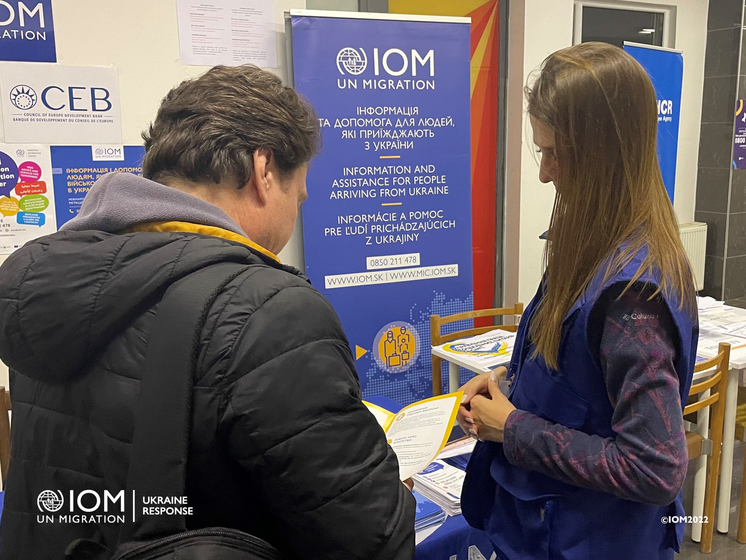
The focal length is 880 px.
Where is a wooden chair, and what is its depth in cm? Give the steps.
Position in the image: (715, 434)
Endpoints: (705, 553), (720, 344)
Span in pixels = sqrt((720 - 705)^2 + (553 - 344)^2) = 210 px
Real span: about 69.3 cm
Depth = focal length * real span / span in pixels = 880 * 69.3 / 210 = 290.4 cm
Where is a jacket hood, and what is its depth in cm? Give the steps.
Position in the image: (143, 207)
Endpoints: (84, 202), (243, 231)
Span in pixels = sqrt((243 - 84)^2 + (231 - 202)^2) = 162 px
Real span: about 23.0 cm
Depth = focal length * real span / span in pixels = 880 * 23.0 / 162 = 124.9 cm
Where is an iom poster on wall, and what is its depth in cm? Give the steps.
Position in the image: (389, 184)
Endpoints: (380, 16), (401, 401)
Span in pixels = sqrt((401 - 380)^2 + (401 - 16)^2) = 386 px
Real span: about 159.5 cm
Depth = focal length * real span / span in pixels = 880 * 159.5 / 386 = 363.6 cm
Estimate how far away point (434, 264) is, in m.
3.777
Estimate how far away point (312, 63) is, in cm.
339.4
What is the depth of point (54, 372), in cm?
117.2
